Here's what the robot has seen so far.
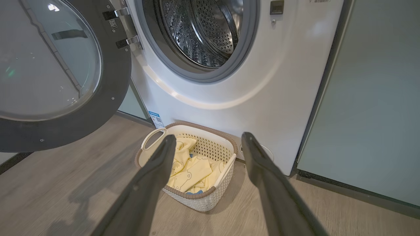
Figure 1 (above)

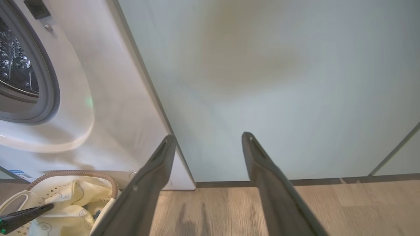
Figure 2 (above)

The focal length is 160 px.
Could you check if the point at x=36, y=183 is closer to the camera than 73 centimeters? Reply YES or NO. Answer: YES
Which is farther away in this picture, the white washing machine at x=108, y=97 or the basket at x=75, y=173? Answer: the basket
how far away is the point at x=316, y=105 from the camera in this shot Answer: 22.5 centimeters
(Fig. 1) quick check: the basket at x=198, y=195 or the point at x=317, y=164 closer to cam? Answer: the basket at x=198, y=195
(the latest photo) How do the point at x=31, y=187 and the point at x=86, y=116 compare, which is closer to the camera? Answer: the point at x=86, y=116
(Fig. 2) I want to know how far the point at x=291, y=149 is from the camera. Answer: 29.8 centimeters
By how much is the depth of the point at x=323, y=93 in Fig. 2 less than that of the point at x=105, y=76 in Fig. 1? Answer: 22.7 centimeters
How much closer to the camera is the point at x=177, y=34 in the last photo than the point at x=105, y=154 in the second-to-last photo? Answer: 59.1 centimeters
